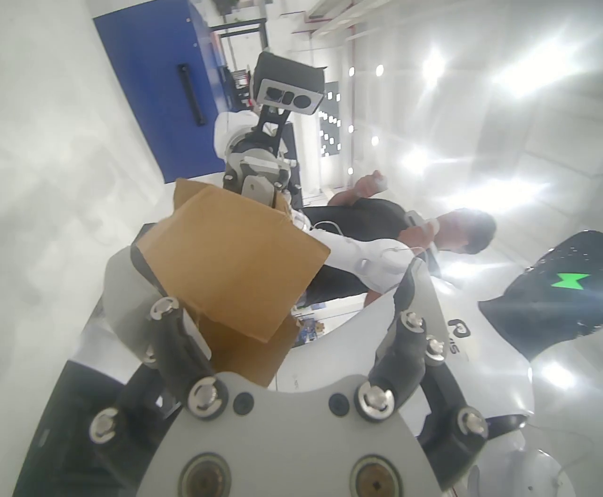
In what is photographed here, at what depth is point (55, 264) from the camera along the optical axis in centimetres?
25.3

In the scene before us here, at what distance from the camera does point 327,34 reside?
5.94m

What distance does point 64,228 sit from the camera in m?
0.27

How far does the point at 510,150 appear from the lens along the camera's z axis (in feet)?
11.05

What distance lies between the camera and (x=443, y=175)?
4.59 m

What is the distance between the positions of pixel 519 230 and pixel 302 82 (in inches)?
186.47

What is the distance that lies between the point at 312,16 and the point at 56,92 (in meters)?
8.01

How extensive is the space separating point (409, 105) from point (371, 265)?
19.611 ft

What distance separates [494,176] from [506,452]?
4.87 metres

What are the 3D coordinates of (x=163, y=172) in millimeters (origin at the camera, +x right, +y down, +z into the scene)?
(-359, -210, 613)

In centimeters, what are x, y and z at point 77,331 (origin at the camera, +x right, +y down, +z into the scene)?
(-26.7, 10.3, 26.4)

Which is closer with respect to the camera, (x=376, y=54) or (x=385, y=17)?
(x=385, y=17)

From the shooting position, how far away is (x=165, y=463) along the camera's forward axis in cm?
4.7

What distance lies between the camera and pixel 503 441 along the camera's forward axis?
0.995ft

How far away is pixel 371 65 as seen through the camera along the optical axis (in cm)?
570.0

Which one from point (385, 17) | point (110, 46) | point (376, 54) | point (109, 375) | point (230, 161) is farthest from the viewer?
point (376, 54)

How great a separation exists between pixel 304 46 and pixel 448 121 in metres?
4.35

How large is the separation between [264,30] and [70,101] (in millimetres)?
1675

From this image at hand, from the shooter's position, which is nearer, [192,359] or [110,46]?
[192,359]

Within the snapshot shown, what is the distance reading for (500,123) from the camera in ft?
11.19

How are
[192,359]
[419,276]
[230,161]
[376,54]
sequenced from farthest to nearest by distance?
[376,54] → [230,161] → [419,276] → [192,359]

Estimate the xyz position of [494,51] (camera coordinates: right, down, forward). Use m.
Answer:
(3.232, -3.149, 3.176)

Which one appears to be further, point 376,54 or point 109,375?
point 376,54
